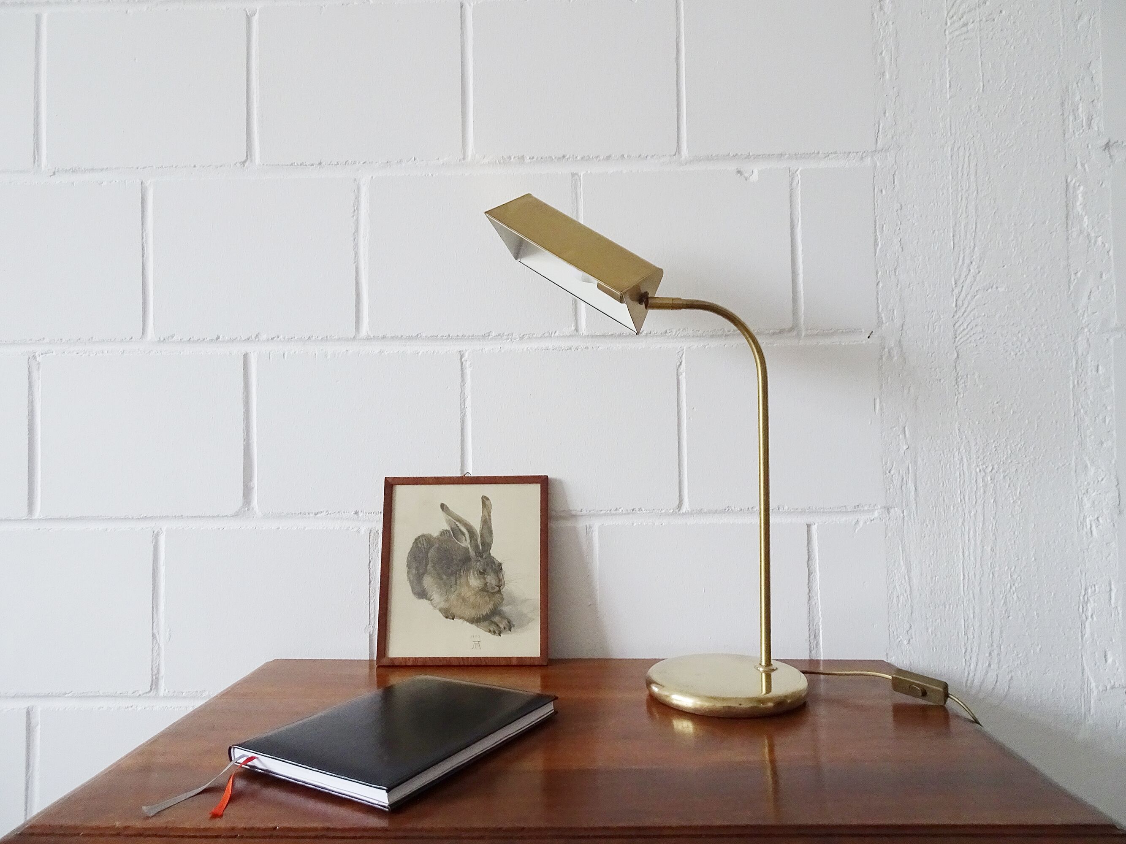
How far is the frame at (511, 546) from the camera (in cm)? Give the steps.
Edges: (464, 475), (464, 663)
Actual size ≈ 22.0 cm
Size in the image = 663 - 475 = 188 px
Focal length ≈ 780 px
Depth = focal length · actual size / size in the image = 780 · 22.0 / 188 = 91.3 cm
